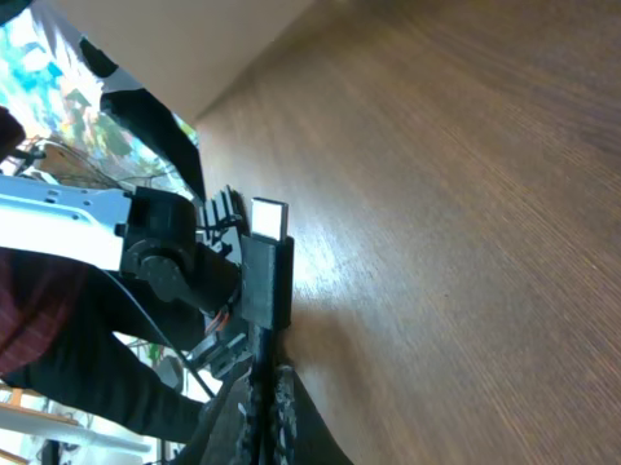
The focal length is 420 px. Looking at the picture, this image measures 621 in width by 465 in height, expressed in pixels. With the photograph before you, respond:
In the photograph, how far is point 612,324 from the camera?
0.891ft

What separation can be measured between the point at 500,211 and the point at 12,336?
82.0cm

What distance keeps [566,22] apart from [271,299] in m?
0.466

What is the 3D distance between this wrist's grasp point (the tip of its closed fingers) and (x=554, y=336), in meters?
0.256

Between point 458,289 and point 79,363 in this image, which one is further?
point 79,363

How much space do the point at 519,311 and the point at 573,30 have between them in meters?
0.280

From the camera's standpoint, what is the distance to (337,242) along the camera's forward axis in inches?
17.75

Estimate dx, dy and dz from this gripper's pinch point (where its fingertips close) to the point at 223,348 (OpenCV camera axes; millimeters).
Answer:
(-80, 83, 327)

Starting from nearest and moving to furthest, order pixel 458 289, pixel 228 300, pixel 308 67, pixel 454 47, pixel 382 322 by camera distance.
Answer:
pixel 458 289 < pixel 382 322 < pixel 228 300 < pixel 454 47 < pixel 308 67

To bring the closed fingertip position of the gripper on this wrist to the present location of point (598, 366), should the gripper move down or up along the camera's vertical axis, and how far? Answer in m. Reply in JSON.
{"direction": "down", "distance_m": 0.045}

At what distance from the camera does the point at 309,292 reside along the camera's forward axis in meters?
0.437

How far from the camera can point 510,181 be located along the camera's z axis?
0.365 metres

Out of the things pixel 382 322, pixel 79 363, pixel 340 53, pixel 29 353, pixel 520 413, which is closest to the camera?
pixel 520 413

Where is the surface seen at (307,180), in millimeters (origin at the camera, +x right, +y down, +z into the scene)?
(-5, -67, 539)

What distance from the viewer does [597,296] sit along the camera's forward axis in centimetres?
28.4

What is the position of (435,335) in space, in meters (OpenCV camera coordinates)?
(0.095, 0.079, 0.334)

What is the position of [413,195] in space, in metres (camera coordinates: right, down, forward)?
(0.099, -0.036, 0.421)

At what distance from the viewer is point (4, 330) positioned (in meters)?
0.708

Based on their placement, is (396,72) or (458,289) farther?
(396,72)

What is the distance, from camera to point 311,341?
1.321 feet

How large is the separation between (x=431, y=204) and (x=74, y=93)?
268.3 centimetres

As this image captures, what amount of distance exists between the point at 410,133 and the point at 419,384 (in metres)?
0.267

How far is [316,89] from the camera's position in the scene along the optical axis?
0.647 m

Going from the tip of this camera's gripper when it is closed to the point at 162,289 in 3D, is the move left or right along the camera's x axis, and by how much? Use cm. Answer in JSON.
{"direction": "left", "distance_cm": 13.5}

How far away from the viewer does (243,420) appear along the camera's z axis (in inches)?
2.61

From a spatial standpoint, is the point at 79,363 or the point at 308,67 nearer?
the point at 308,67

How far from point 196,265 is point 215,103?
568 mm
